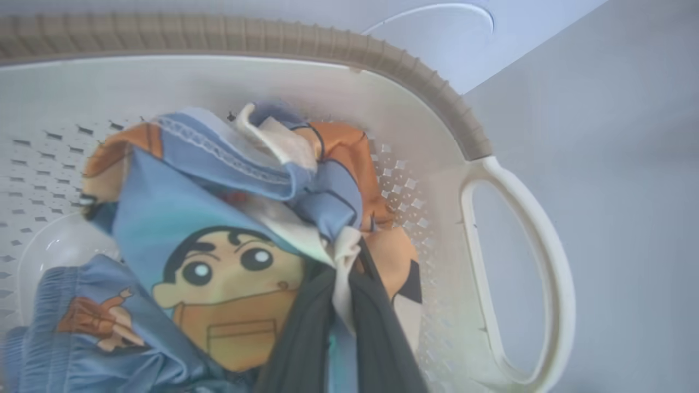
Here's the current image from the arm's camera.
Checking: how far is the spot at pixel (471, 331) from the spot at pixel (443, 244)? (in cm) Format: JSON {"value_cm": 4.9}
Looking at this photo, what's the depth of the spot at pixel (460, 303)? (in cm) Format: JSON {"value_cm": 15.0}
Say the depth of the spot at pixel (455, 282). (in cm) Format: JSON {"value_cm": 15.1}
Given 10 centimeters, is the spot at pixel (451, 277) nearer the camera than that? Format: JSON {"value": false}
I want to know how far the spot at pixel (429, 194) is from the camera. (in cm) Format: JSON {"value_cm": 15.2}
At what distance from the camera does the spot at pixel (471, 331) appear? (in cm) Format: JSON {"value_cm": 14.6}
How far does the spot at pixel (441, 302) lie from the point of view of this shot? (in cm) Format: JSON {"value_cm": 16.0}
